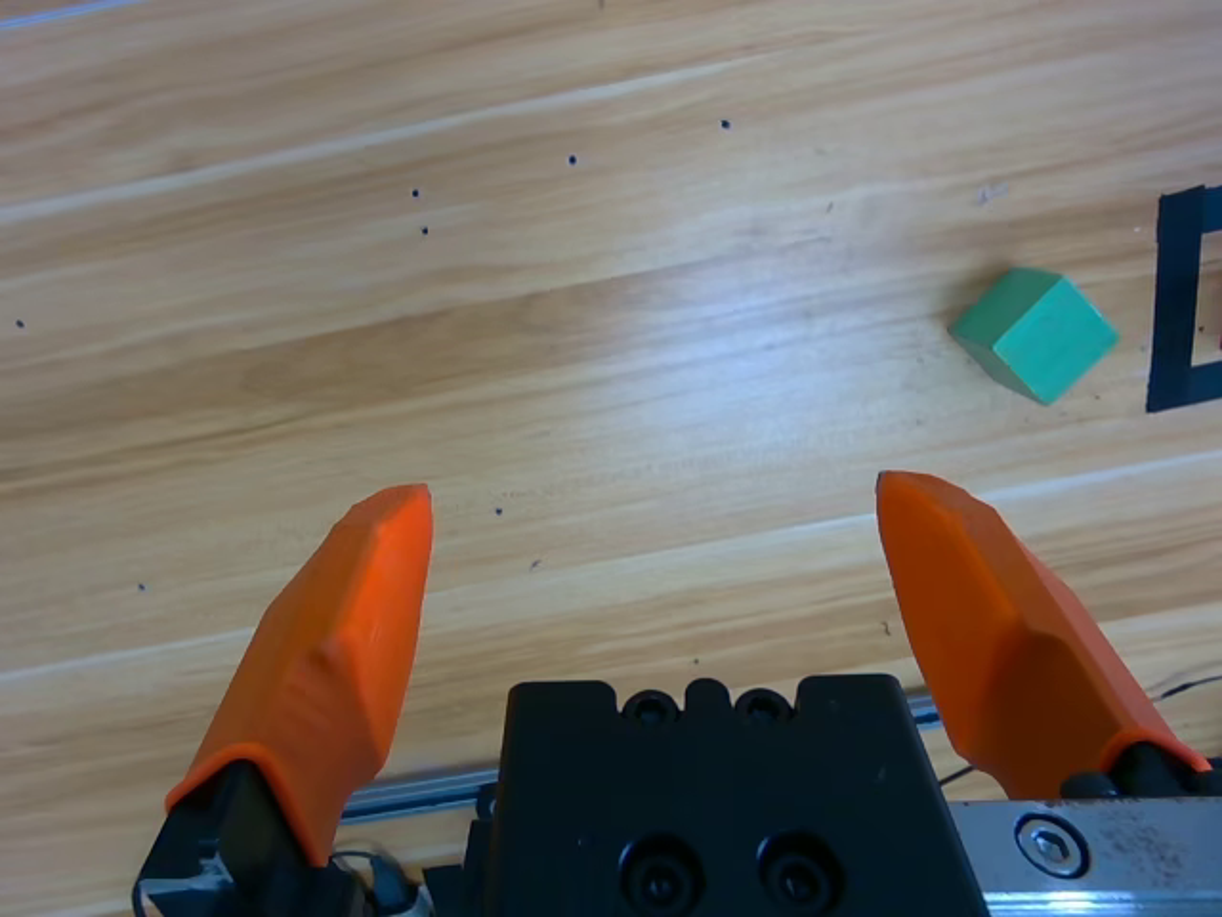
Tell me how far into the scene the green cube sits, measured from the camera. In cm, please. approx. 31.1 centimeters
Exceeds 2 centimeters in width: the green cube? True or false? true
